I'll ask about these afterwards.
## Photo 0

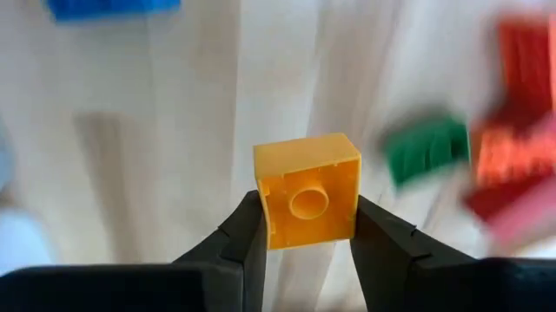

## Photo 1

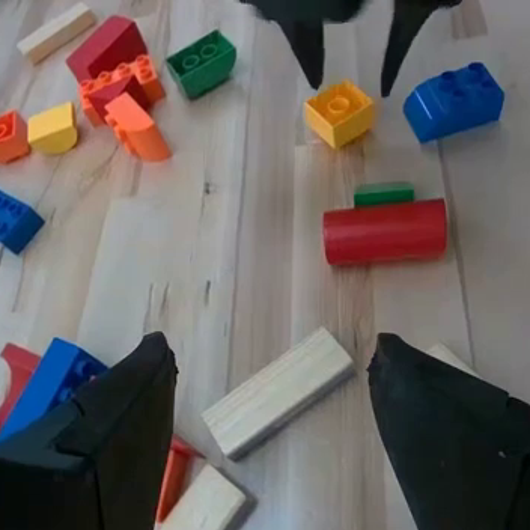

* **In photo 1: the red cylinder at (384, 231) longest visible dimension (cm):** 6.2
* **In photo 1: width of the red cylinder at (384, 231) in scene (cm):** 3.0
